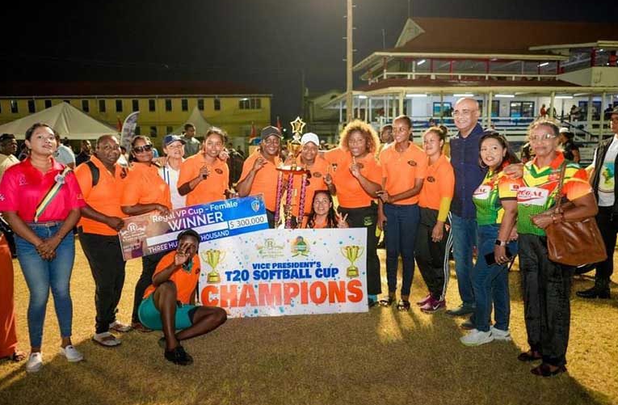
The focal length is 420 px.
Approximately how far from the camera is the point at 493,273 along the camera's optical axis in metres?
4.33

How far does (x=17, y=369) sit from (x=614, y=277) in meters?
7.99

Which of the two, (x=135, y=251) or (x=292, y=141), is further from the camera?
(x=292, y=141)

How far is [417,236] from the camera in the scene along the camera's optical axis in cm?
548

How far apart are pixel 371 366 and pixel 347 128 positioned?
295 centimetres

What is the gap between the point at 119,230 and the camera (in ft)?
14.5

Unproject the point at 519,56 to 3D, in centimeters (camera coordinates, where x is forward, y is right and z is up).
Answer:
(2402, 1193, 826)

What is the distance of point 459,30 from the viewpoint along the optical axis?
91.7 feet

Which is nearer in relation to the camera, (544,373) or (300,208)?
(544,373)

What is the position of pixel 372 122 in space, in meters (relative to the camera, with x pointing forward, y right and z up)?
(27.53, 4.15, 5.20)

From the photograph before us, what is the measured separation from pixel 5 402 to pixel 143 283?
5.31ft

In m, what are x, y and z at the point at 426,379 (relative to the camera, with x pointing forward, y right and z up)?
(3.80, 1.05, -1.59)

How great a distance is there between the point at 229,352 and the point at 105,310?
1.42m

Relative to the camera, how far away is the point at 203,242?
5.07 metres

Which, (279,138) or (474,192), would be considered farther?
(279,138)

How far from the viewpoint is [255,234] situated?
5.13 m

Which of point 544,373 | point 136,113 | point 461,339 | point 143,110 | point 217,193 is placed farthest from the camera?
point 143,110

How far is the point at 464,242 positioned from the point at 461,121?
53.4 inches

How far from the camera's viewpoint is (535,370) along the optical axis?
12.6 feet

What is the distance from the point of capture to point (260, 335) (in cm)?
474

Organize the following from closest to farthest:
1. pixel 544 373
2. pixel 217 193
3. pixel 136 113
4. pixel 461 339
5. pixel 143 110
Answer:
pixel 544 373
pixel 461 339
pixel 217 193
pixel 136 113
pixel 143 110

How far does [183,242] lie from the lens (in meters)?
4.15

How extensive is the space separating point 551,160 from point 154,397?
12.9 feet
